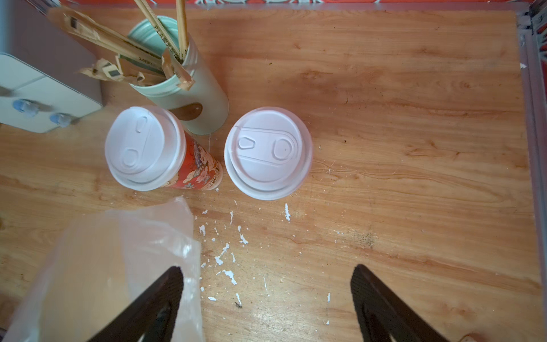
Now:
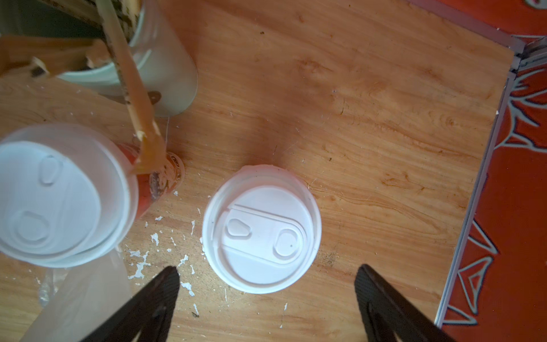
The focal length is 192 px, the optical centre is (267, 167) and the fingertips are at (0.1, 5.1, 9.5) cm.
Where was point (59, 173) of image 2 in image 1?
[145, 125]
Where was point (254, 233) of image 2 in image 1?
[257, 143]
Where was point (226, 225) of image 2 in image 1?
[238, 141]
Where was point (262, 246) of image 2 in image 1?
[264, 152]
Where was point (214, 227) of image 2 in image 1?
[230, 144]
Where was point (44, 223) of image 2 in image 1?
[135, 154]
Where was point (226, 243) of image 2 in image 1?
[239, 153]
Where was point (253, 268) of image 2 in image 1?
[258, 169]
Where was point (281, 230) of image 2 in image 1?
[277, 140]
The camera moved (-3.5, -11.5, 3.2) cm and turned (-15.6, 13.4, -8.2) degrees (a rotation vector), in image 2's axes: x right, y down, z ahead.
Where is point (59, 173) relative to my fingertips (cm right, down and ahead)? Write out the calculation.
In image 1: (145, 125)
Lens distortion: small
With the camera's turn undone = (145, 125) rotated by (15.6, -13.4, 8.2) degrees = (59, 19)
Parallax in y = 19 − 173 = -154 px
Pixels from centre = 19 − 167 = -148 px
Depth = (focal length × move down − pixels from centre × move ahead) / parallax = (192 × (-11.5) − (-148) × 3.2) / (-154) = (-2208 − (-473.6)) / (-154) = -1734.4 / (-154) = 11.3 cm
Right of the camera = (x − centre x) × depth / focal length = (59 − 267) × 11.3 / 192 = -12.2 cm
Down from the camera = (y − centre y) × depth / focal length = (173 − 167) × 11.3 / 192 = 0.4 cm
Offset = (right, down, depth) − fingertips = (-12.2, 0.4, 11.3) − (0.1, 5.1, 9.5) = (-12.3, -4.7, 1.8) cm
Between the fingers? no
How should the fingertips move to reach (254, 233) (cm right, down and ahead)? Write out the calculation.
In image 1: (257, 143)
Lens distortion: small
With the camera's turn undone = (257, 143) rotated by (15.6, -13.4, 8.2) degrees = (216, 79)
Parallax in y = 79 − 233 = -154 px
Pixels from centre = 79 − 167 = -88 px
Depth = (focal length × move down − pixels from centre × move ahead) / parallax = (192 × (-11.5) − (-88) × 3.2) / (-154) = (-2208 − (-281.6)) / (-154) = -1926.4 / (-154) = 12.5 cm
Right of the camera ≈ -0.9 cm
Down from the camera ≈ 4.0 cm
Offset = (right, down, depth) − fingertips = (-0.9, 4.0, 12.5) − (0.1, 5.1, 9.5) = (-1.0, -1.1, 3.0) cm
Between the fingers? no
